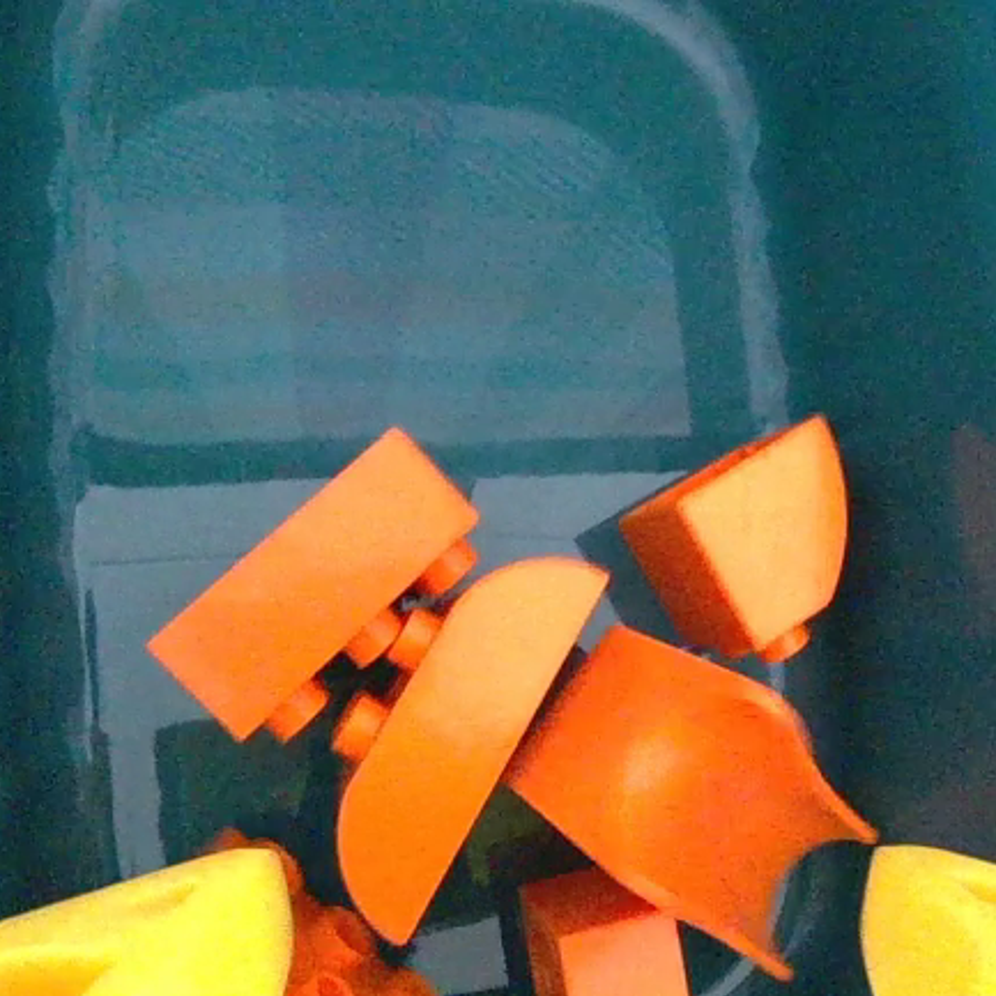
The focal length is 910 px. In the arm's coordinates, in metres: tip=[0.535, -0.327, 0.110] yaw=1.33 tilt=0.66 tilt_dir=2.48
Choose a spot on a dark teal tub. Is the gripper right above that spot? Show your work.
Dark teal tub: pixel (419, 205)
Spot straight below the gripper: (454, 807)
Gap right in the image ≈ -0.007 m
Gap up in the image ≈ 0.113 m
Image right, in the arm's axes = (cos(yaw), sin(yaw)) = (cos(1.33), sin(1.33)) = (0.238, 0.971)
Image up, in the arm's axes = (-sin(yaw), cos(yaw)) = (-0.971, 0.238)
Move = gap right × image right + gap up × image up = -0.007 × (0.238, 0.971) + 0.113 × (-0.971, 0.238) = (-0.111, 0.020) m
Target = tip + move = (0.535, -0.327) + (-0.111, 0.020) = (0.424, -0.307) m
Length of the move = √((-0.111)² + 0.020²) = 0.113 m
Lined up (within 0.02 m)? 0.113 ≥ 0.02, so no
